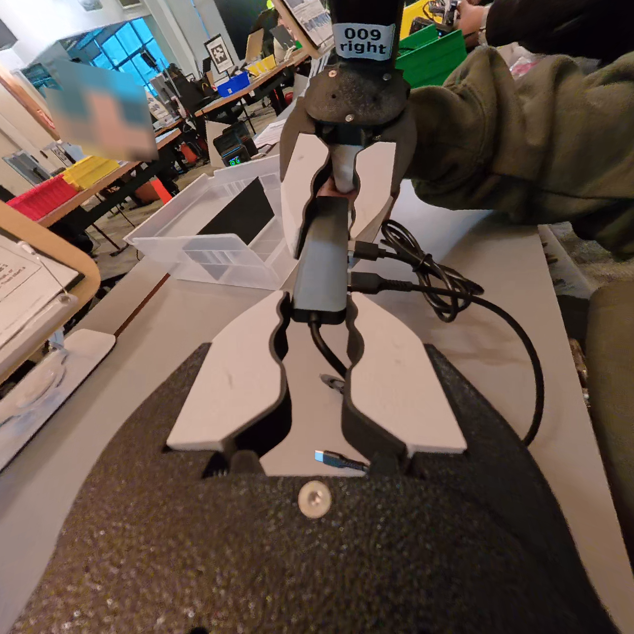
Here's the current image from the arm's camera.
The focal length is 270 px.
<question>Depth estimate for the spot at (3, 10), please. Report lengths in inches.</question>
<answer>165.5 in</answer>
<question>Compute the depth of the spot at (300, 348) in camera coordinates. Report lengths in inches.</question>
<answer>11.3 in</answer>
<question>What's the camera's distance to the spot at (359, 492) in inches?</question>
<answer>2.0 in</answer>
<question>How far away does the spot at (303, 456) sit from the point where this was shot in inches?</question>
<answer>8.5 in</answer>
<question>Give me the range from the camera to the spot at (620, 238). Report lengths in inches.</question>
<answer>9.8 in</answer>
